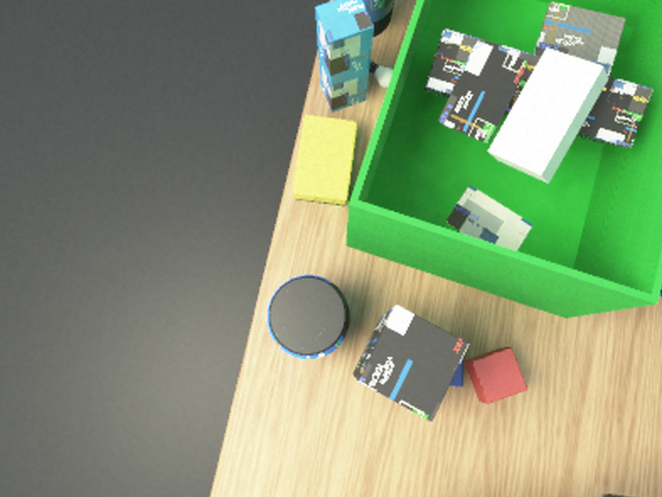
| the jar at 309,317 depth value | 64.2 cm. |
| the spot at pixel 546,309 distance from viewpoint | 73.6 cm. |
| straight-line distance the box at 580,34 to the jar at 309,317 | 42.6 cm. |
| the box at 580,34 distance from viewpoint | 70.9 cm. |
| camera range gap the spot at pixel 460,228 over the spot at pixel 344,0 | 15.4 cm. |
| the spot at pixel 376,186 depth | 77.8 cm. |
